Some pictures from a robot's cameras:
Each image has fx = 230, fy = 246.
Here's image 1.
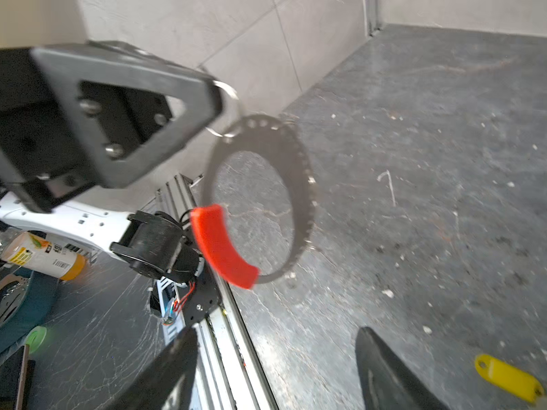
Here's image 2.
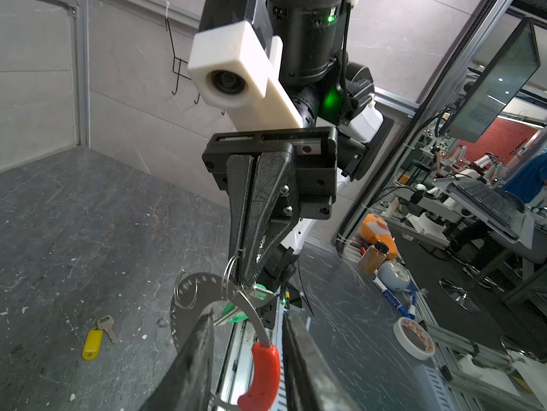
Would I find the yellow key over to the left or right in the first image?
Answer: right
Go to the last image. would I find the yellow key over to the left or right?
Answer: left
